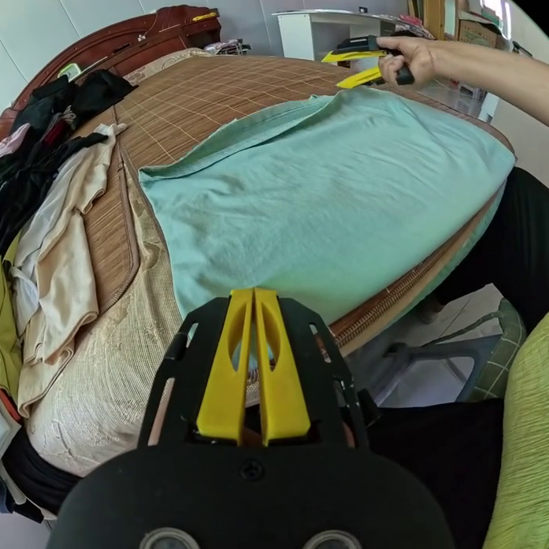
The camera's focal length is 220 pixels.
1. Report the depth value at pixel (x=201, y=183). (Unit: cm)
37.9 centimeters
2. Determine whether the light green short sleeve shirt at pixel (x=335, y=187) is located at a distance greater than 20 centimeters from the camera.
Yes
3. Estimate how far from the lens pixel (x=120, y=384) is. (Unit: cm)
19.9 centimeters
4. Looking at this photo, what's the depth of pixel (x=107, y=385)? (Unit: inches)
7.8 inches
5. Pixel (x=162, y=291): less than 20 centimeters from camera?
No
